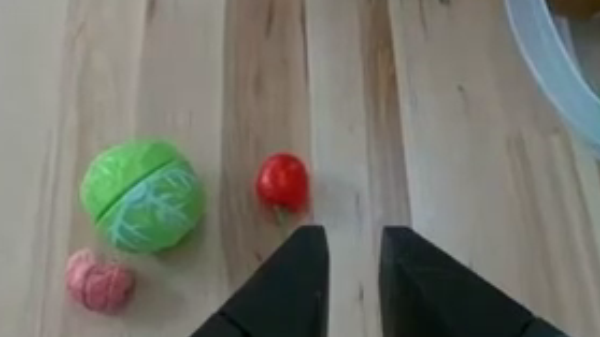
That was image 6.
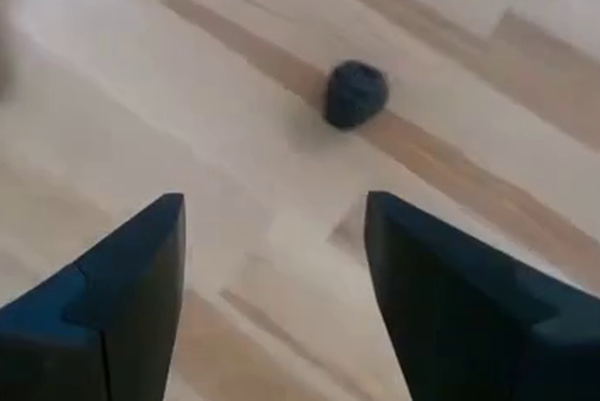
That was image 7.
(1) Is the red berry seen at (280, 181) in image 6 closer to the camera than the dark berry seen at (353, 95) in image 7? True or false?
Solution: False.
